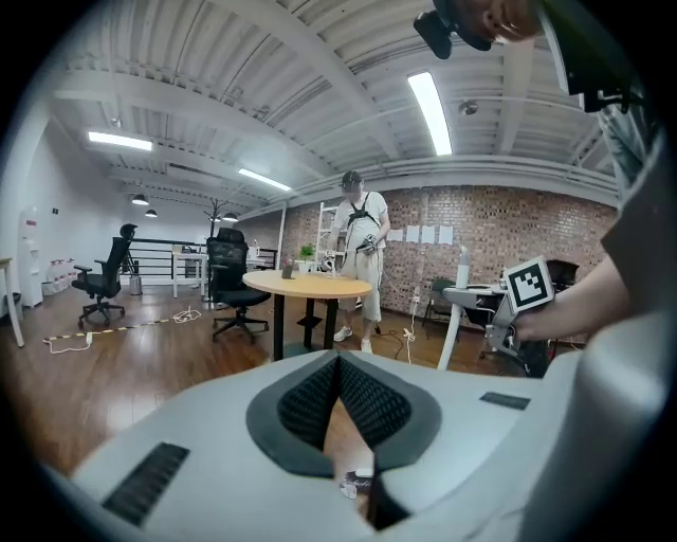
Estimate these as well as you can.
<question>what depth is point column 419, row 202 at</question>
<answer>3.20 m</answer>
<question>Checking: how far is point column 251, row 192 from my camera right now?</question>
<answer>5.72 m</answer>
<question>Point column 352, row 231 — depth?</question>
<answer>1.87 m</answer>
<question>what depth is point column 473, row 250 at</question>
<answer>2.59 m</answer>
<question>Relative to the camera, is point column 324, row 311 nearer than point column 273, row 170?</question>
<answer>yes</answer>
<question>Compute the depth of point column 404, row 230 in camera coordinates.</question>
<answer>3.41 m</answer>
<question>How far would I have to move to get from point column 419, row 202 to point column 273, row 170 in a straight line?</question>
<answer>4.32 m</answer>
